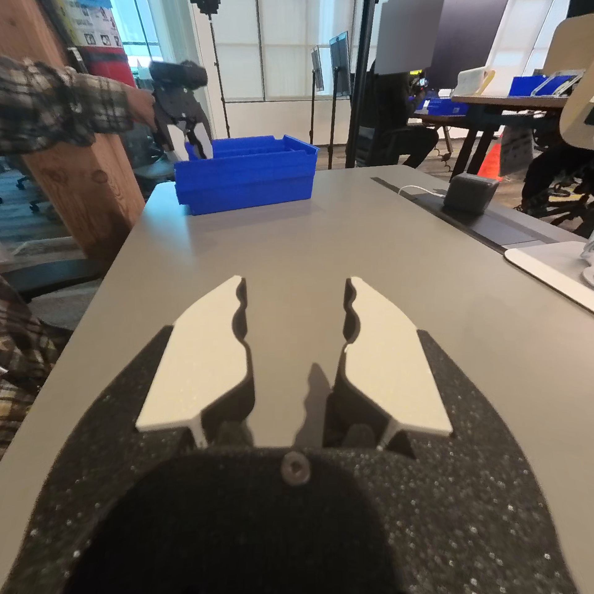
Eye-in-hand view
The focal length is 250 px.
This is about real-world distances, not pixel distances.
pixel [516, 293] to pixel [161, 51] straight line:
5.1 m
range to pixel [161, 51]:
3.5 m
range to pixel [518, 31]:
4.3 m
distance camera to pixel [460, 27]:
3.2 m
